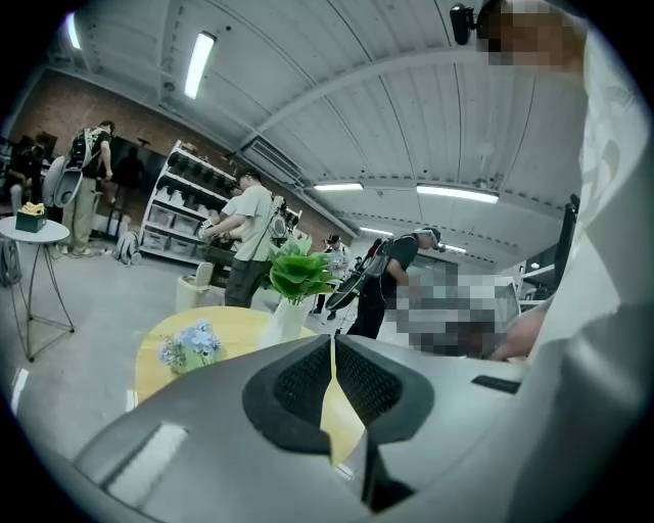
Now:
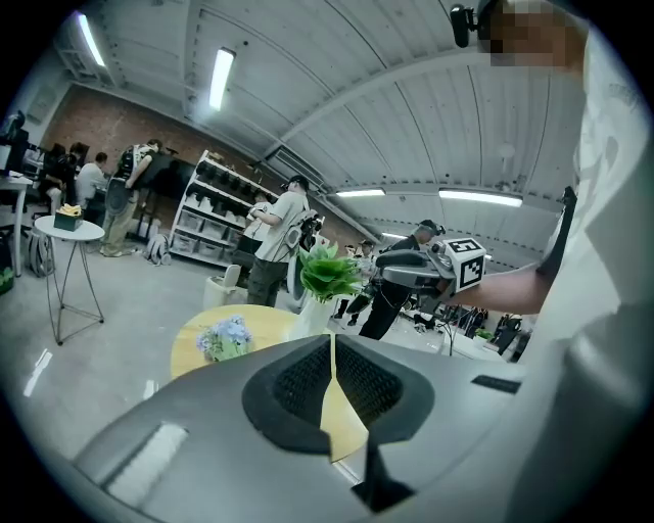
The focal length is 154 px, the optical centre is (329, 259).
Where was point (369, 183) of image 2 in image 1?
[347, 177]
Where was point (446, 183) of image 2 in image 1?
[423, 179]
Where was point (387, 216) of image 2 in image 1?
[365, 210]
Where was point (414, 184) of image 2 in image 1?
[392, 179]
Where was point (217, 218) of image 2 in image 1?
[188, 212]
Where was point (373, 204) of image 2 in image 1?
[351, 199]
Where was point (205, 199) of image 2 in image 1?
[177, 193]
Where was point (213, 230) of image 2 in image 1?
[184, 225]
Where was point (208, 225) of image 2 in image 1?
[180, 220]
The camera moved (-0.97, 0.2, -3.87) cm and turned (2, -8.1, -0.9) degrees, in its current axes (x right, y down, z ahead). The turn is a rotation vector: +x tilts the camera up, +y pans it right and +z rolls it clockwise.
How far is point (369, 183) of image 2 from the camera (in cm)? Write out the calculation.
Match in image 1: (347, 177)
Lens distortion: too large to triangulate
Estimated depth ≈ 317.9 cm
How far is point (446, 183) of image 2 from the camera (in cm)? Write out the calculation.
Match in image 1: (423, 179)
Lens distortion: too large to triangulate
Estimated depth ≈ 206.1 cm
